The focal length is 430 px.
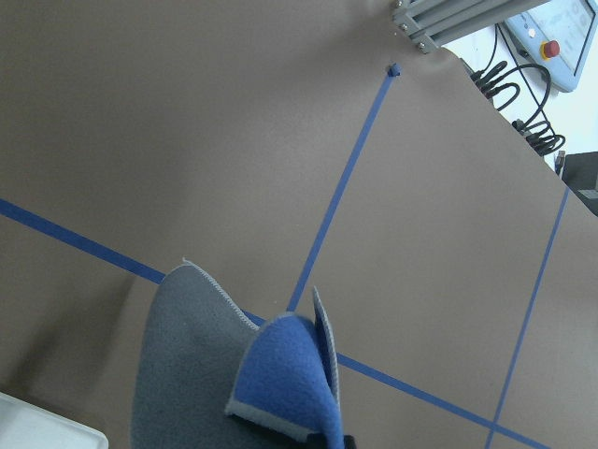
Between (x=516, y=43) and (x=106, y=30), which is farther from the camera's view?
(x=516, y=43)

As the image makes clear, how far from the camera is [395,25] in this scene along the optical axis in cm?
51.1

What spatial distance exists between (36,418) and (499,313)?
575mm

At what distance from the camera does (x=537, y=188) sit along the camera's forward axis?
0.673 meters

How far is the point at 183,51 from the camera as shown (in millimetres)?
384

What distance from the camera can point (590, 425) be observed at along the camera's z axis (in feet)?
2.550

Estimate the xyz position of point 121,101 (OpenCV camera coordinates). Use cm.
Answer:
(-14.7, -10.4, 35.8)

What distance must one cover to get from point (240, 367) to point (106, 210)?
227 mm

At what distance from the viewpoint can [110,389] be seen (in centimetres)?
35.9

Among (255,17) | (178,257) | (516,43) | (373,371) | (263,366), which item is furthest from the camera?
(516,43)

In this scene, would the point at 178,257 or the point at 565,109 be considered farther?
the point at 565,109

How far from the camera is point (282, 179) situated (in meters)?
0.439

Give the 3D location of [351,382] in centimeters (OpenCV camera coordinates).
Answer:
(5.9, 17.5, 49.0)

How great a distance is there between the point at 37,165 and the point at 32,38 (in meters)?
0.095

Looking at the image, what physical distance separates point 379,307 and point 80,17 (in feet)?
1.340

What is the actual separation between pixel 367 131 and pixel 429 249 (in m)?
0.172

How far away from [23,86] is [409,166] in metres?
0.399

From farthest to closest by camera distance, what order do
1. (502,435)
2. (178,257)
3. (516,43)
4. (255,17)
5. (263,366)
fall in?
(516,43)
(502,435)
(255,17)
(178,257)
(263,366)

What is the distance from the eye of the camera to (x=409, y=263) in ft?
1.751

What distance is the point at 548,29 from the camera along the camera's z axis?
0.802 m

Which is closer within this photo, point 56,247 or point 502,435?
point 56,247

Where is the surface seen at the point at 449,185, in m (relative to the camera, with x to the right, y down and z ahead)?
(0.197, -0.054, 0.569)

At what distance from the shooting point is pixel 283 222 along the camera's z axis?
1.446 feet
